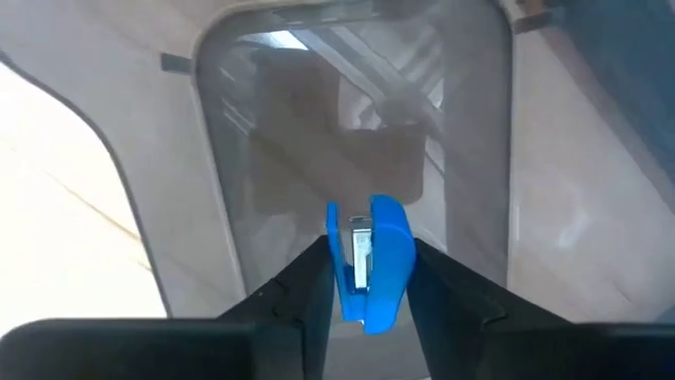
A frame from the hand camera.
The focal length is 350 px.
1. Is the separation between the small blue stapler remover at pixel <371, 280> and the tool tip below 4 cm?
Yes.
